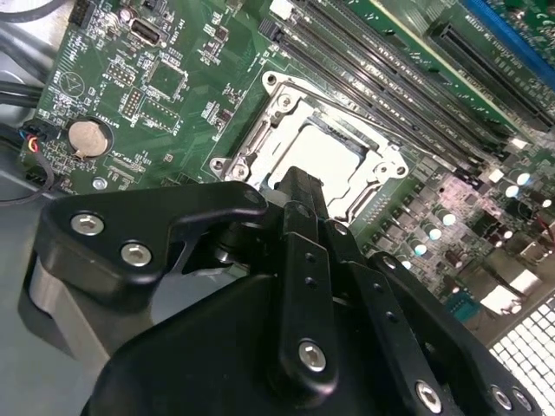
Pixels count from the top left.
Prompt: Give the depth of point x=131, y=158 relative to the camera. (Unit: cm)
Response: approx. 19.7 cm

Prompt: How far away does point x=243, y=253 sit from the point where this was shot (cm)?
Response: approx. 11.1 cm

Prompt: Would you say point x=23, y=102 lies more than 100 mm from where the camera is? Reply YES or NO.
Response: YES

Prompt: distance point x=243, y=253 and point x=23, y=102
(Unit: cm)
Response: approx. 16.9 cm

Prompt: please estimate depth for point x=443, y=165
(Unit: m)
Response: approx. 0.211 m

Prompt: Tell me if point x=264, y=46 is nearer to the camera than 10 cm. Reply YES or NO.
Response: NO

